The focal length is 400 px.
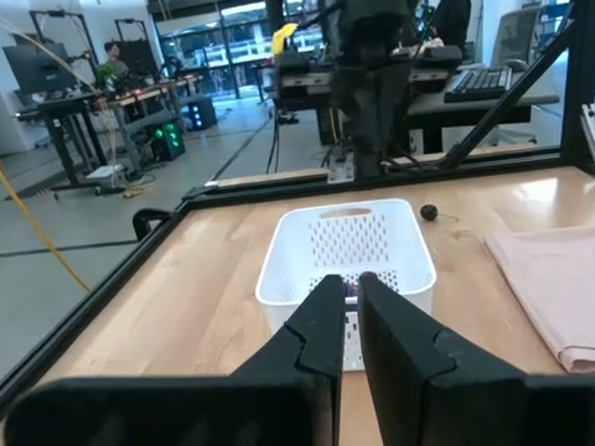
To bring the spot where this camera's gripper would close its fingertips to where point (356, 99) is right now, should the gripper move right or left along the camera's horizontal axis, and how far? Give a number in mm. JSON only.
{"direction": "right", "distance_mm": 46}

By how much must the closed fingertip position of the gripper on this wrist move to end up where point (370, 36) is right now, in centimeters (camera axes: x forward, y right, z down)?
(28.2, 5.6, -20.3)

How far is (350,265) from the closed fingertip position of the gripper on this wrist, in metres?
0.40

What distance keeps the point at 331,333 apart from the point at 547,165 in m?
0.78

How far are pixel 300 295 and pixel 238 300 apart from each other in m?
0.08

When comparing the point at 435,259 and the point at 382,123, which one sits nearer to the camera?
the point at 382,123

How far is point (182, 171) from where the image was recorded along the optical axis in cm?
399.4

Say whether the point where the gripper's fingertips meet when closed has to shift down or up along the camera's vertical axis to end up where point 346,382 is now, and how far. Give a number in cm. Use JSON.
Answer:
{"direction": "down", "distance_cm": 11.7}

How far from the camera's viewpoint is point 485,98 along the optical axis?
3.176ft

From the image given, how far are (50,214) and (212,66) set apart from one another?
244.2 centimetres

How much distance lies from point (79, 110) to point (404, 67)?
4002 millimetres

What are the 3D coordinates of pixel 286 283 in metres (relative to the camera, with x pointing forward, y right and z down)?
(0.441, -0.011, 0.066)

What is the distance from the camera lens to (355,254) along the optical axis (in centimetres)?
49.5

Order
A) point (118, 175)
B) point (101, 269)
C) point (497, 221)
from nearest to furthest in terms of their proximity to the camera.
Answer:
point (497, 221) → point (101, 269) → point (118, 175)

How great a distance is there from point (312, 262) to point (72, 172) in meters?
4.01

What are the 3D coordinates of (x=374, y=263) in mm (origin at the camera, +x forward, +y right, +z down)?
(495, 97, 50)

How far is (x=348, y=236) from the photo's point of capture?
488mm

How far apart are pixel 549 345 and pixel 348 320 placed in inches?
6.79

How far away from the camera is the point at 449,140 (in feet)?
3.44

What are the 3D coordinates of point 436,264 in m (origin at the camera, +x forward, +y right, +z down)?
(0.481, 0.171, 0.051)

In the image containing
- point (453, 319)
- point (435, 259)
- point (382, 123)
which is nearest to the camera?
point (453, 319)

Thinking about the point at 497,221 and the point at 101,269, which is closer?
the point at 497,221

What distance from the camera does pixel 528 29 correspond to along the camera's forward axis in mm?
2873

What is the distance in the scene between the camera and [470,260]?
1.566 ft

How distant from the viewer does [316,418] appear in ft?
0.12

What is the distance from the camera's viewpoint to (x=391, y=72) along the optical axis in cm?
40.2

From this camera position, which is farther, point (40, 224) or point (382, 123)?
point (40, 224)
